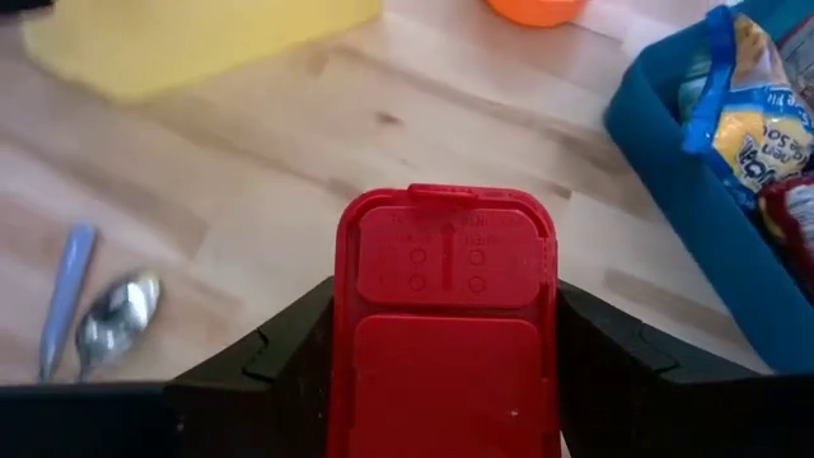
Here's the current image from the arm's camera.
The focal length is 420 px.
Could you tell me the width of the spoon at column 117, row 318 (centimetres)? Maybe 3.9 centimetres.
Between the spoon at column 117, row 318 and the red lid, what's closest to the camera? The red lid.
